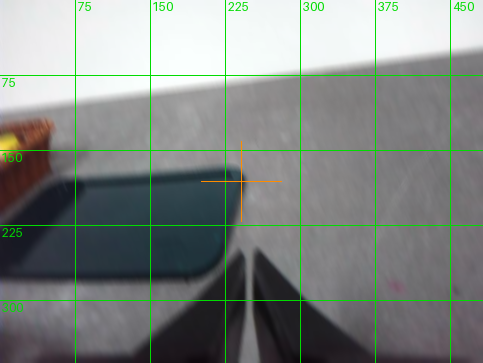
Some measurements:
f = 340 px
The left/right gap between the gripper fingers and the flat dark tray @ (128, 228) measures 12 cm left.
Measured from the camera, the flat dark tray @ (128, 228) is 35 cm away.
